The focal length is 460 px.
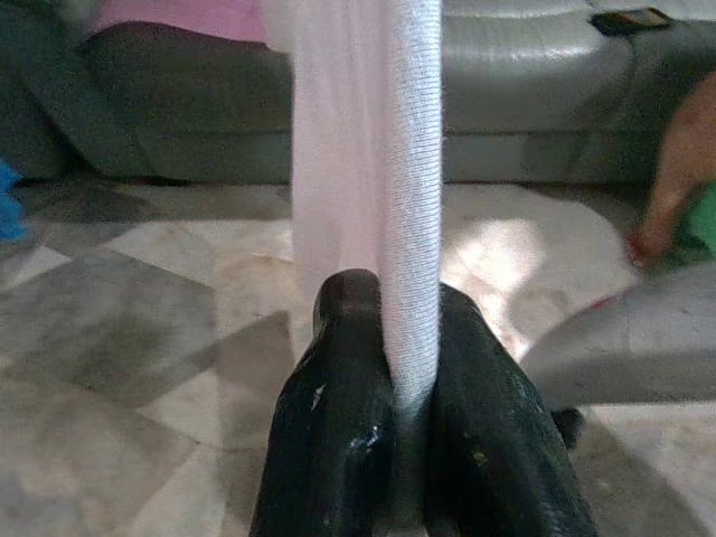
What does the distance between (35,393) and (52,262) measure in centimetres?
30.3

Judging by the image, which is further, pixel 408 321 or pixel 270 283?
pixel 270 283

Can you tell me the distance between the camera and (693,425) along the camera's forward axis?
85.8 cm

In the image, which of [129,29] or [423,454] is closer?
[423,454]

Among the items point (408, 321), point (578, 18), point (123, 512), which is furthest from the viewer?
point (578, 18)

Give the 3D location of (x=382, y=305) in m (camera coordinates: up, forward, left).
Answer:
(-0.005, 0.064, -0.003)

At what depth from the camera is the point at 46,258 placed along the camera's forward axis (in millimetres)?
1009

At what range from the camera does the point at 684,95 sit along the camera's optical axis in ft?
3.152

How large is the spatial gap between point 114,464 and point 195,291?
0.356 m

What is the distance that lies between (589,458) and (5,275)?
124.2 cm

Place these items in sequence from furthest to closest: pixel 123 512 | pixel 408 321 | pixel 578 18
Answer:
1. pixel 578 18
2. pixel 123 512
3. pixel 408 321

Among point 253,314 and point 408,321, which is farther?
point 253,314

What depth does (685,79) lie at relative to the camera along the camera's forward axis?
921 millimetres

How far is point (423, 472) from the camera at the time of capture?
0.064 m

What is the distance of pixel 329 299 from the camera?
7.1 centimetres

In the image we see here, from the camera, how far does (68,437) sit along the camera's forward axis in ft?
2.667

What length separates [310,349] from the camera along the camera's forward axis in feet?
0.213

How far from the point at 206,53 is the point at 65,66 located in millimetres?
300

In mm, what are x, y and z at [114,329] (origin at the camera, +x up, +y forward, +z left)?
(-126, 918, 501)

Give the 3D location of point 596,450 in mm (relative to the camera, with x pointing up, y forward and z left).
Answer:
(-337, 832, -434)

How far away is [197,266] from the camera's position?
101.6 centimetres

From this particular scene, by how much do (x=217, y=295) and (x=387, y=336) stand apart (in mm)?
967
